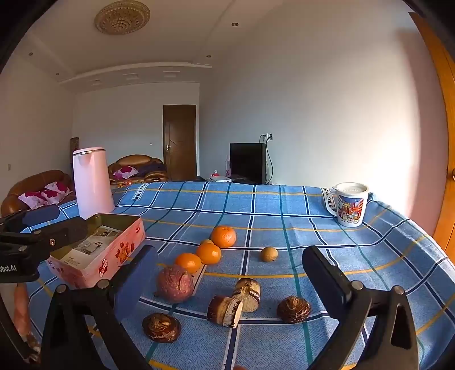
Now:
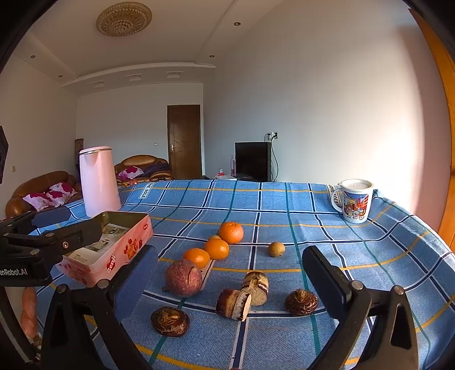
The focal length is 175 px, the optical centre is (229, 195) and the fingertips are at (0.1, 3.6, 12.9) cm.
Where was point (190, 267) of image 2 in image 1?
[181, 274]
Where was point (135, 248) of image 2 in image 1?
[127, 251]
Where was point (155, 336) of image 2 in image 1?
[147, 342]
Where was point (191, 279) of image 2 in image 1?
[182, 285]
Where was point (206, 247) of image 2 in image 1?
[198, 251]
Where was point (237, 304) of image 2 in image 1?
[227, 312]
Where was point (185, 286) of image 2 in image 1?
[176, 292]
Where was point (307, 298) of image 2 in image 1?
[299, 305]
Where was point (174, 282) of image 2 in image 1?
[165, 288]
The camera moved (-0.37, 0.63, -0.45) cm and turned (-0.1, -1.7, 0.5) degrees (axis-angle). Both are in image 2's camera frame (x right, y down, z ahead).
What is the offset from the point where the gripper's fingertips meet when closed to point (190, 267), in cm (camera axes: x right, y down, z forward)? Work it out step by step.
Same point in image 1: (181, 274)
Lens distortion: too large to triangulate
Depth by eye ~ 18.7 cm
Right of the camera ~ -4.6 cm
Down from the camera ~ 8.3 cm
Offset = (right, down, depth) - fingertips = (-4.6, 8.3, 18.7) - (0.1, 3.6, 12.9) = (-4.7, 4.7, 5.8) cm
Would the fingertips close on that exact spot? no
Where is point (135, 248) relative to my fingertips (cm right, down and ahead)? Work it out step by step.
Same point in image 1: (127, 251)
Lens distortion: too large to triangulate
Depth by eye ~ 27.5 cm
Right of the camera ~ -17.2 cm
Down from the camera ~ 9.5 cm
Offset = (right, down, depth) - fingertips = (-17.2, 9.5, 27.5) - (0.1, 3.6, 12.9) = (-17.3, 5.9, 14.6) cm
Would the fingertips close on that exact spot? no
